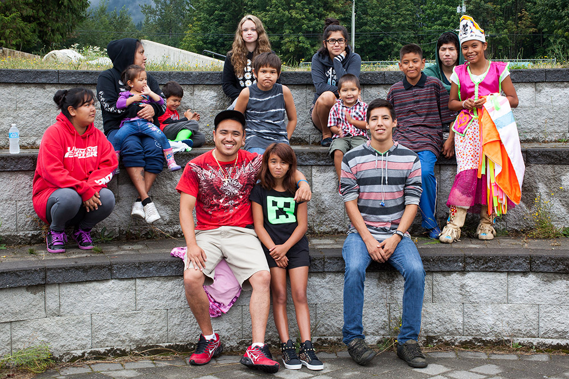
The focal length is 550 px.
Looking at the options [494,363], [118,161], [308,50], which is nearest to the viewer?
[494,363]

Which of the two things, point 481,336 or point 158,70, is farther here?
point 158,70

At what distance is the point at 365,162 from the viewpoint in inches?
163

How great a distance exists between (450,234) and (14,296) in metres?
3.44

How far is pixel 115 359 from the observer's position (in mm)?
3859

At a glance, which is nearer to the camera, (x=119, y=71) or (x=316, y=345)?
(x=316, y=345)

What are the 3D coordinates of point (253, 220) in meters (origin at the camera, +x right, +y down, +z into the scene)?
(-0.23, 0.23, 4.11)

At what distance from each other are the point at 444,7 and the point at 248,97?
48415 millimetres

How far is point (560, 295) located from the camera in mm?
4094

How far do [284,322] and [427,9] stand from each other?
52.8 m

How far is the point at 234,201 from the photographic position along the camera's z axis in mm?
4109

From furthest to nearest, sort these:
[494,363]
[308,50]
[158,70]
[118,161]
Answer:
[308,50], [158,70], [118,161], [494,363]

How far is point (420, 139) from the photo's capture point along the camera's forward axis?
16.5 ft

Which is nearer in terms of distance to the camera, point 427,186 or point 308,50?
point 427,186

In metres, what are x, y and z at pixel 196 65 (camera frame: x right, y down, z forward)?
(-1.46, -2.05, 9.03)

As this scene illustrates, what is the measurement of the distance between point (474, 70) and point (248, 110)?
6.81 feet

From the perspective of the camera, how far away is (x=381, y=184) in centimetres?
408

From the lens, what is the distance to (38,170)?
4.33m

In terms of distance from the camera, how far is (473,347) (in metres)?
4.11

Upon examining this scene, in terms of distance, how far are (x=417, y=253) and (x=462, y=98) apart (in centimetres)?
176

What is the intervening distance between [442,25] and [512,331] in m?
48.9

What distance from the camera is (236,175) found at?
13.5ft

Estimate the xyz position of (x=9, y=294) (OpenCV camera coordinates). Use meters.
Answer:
(-1.87, 0.71, 3.71)
